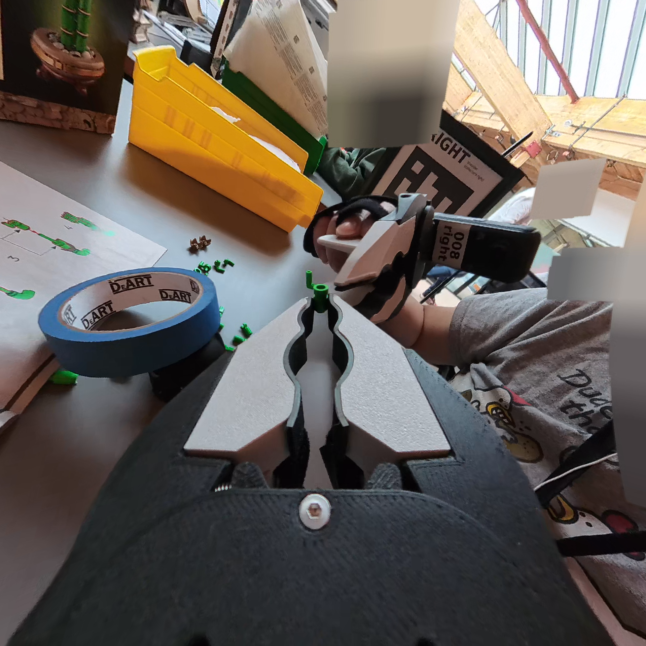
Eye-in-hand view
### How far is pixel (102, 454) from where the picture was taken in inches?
6.0 in

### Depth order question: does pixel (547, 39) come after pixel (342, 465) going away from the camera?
Yes

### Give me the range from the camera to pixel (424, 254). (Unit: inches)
9.6 in

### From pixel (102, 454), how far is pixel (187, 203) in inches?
12.9 in

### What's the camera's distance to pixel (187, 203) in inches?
14.6 in

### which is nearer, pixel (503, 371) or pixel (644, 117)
Pixel (503, 371)

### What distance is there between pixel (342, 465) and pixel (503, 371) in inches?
9.6 in

